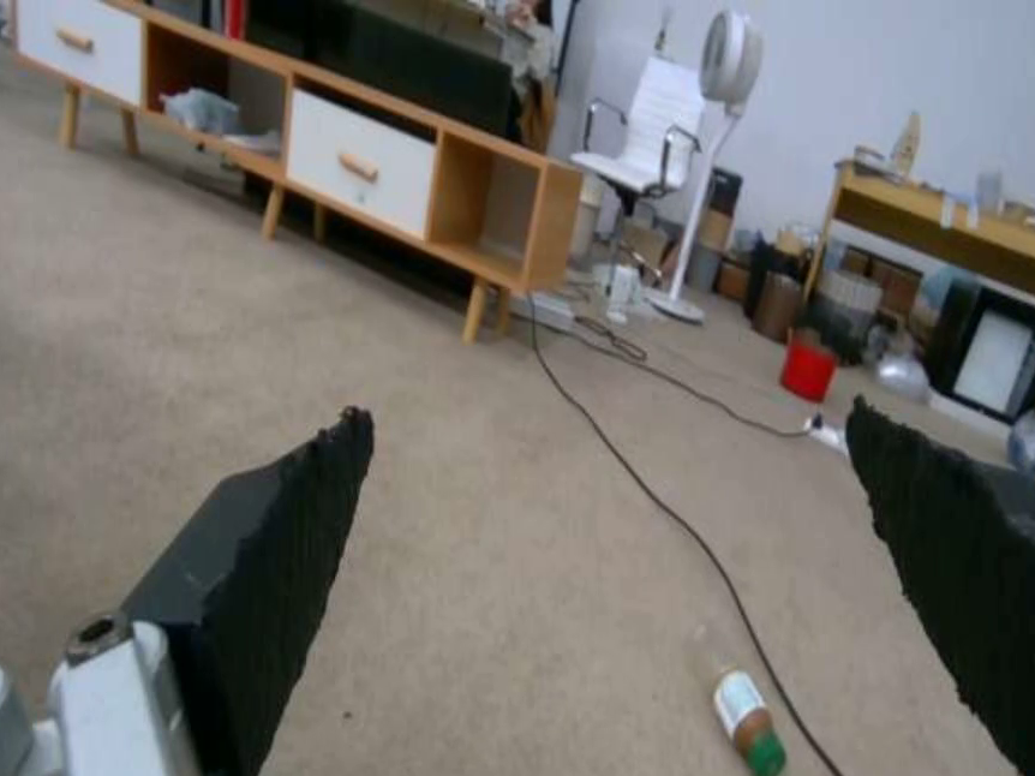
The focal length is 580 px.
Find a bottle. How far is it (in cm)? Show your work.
Position in the image: (747, 726)
Edge pixels: (717, 713), (758, 692)
Apparent size = √((758 - 717)² + (713 - 692)²) = 46 px
Actual size ≈ 4.9 cm
Distance from the camera = focal length · actual size / apparent size = 580 · 4.9 / 46 = 61.8 cm
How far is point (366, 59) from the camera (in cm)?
174.0
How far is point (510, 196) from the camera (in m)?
1.64
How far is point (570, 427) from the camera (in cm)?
125.1
